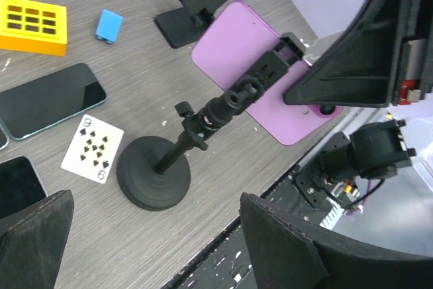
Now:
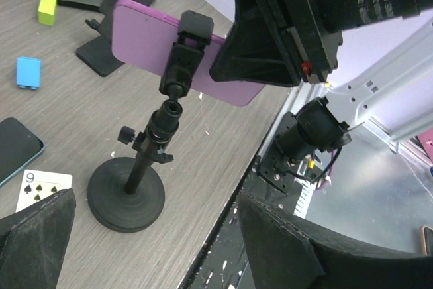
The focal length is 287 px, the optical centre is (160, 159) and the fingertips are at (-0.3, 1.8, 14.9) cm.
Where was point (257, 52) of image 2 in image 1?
[358, 67]
